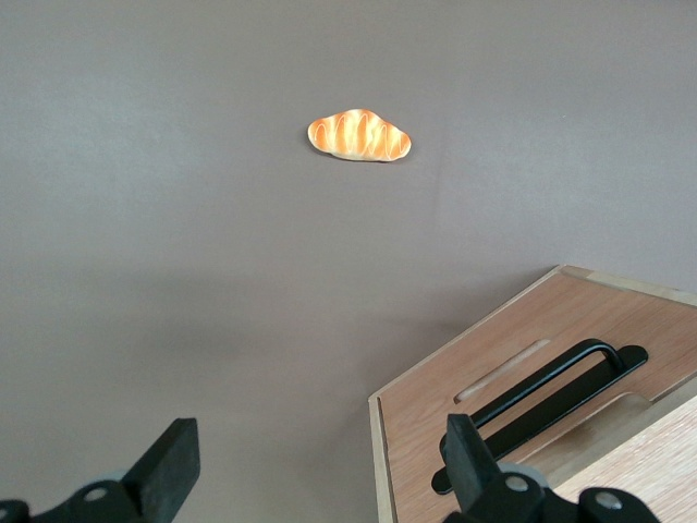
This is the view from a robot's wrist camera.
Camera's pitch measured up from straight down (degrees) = 6
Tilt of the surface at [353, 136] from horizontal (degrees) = 8
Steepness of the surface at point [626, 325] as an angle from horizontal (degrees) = 89
